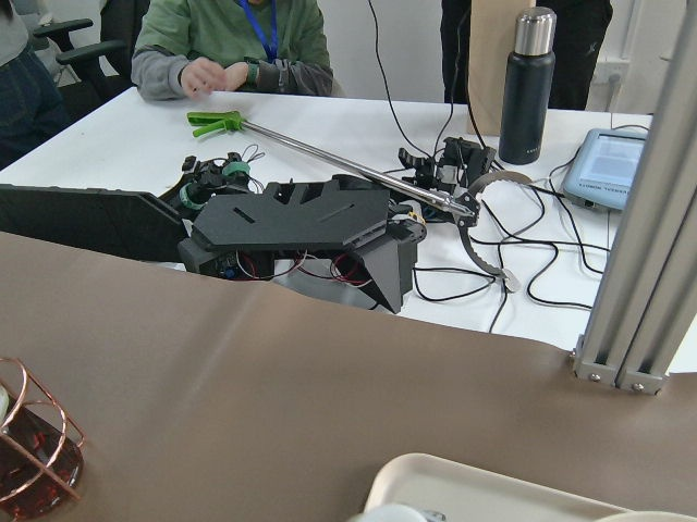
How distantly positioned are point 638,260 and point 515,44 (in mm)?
511

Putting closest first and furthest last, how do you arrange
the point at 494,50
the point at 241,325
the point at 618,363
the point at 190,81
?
1. the point at 618,363
2. the point at 241,325
3. the point at 494,50
4. the point at 190,81

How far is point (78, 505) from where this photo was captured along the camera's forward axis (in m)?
0.402

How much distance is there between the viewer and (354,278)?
58.5 centimetres

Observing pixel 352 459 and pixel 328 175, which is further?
pixel 328 175

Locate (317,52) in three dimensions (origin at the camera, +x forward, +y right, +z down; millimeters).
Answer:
(1387, -89, -570)

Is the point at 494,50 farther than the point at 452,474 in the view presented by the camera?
Yes

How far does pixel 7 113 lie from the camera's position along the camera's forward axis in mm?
1450

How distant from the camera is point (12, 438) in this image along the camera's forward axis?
37.9cm

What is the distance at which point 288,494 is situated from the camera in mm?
384

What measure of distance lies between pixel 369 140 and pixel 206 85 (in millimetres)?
433

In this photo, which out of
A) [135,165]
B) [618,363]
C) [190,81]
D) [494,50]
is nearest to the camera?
[618,363]

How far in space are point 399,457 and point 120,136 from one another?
96.9 cm

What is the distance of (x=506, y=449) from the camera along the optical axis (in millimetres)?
381

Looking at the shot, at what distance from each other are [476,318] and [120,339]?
0.397 meters

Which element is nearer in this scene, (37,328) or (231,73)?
(37,328)

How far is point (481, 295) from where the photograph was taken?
62.7 cm

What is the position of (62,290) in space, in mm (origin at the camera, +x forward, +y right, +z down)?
(589, -336, 37)

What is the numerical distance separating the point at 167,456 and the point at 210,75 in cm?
90.9

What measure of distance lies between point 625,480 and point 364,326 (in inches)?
9.57

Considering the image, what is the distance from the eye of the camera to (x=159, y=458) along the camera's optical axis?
0.421 meters

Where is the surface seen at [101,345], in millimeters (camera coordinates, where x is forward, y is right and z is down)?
(521, -257, 89)

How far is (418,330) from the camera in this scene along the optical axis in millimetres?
476
